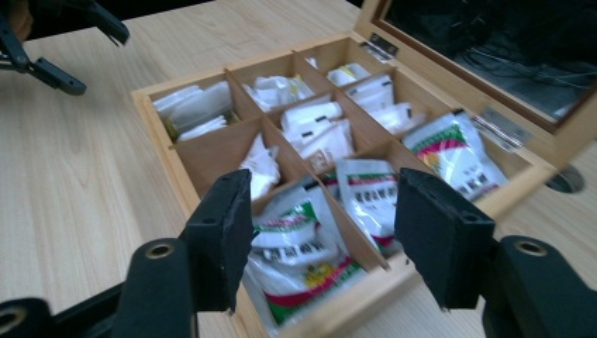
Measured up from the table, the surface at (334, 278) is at 54 mm.
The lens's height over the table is 229 mm.
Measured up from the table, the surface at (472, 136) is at 68 mm.
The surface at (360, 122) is 65 mm above the table.
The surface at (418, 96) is 65 mm above the table.
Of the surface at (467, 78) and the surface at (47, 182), the surface at (467, 78) is higher.
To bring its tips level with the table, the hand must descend 139 mm.
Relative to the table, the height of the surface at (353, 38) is 74 mm.
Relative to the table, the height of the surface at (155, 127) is 75 mm.
